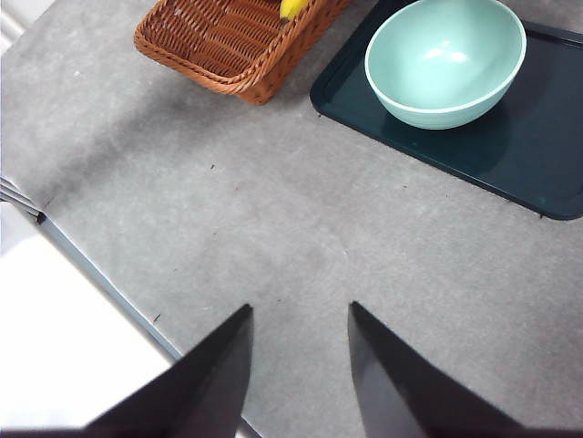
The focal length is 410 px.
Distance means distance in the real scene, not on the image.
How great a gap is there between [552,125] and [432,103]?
0.097 meters

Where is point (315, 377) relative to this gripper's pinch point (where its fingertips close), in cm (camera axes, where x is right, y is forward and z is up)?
(1.2, 18.8, -9.1)

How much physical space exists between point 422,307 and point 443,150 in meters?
0.136

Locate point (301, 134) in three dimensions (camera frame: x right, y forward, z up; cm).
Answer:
(0.2, 41.0, 8.3)

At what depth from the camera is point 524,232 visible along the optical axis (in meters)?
0.308

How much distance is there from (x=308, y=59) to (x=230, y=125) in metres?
0.111

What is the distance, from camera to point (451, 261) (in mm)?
316

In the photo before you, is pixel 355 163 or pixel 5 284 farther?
pixel 5 284

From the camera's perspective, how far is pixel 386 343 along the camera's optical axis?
0.308 ft

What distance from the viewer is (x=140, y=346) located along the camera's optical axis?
1.211ft

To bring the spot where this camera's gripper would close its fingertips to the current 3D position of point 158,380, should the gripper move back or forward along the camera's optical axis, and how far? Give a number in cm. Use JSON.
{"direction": "back", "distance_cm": 4.3}

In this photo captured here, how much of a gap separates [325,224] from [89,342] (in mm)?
248

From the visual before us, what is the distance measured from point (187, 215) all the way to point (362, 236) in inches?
7.04

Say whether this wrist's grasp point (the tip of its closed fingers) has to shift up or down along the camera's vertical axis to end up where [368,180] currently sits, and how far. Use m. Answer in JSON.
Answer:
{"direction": "up", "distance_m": 0.063}

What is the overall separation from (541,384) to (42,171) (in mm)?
558

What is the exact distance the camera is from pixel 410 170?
1.175ft

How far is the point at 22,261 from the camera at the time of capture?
1.502ft

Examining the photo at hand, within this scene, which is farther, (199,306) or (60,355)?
(60,355)

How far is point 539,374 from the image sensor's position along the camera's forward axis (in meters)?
0.269

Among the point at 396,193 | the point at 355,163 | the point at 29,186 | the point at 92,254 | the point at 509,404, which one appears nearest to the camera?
the point at 509,404

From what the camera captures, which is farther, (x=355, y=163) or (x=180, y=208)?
(x=180, y=208)

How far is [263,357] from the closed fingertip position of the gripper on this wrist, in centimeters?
22.4

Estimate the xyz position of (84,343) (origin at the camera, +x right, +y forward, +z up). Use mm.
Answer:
(-202, 388, -118)

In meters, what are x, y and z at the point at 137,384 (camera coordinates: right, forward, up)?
(-0.139, 0.354, -0.143)

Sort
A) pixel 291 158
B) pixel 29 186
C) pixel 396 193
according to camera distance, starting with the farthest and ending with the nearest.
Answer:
1. pixel 29 186
2. pixel 291 158
3. pixel 396 193

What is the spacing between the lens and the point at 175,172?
44.1 centimetres

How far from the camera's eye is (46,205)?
0.483 metres
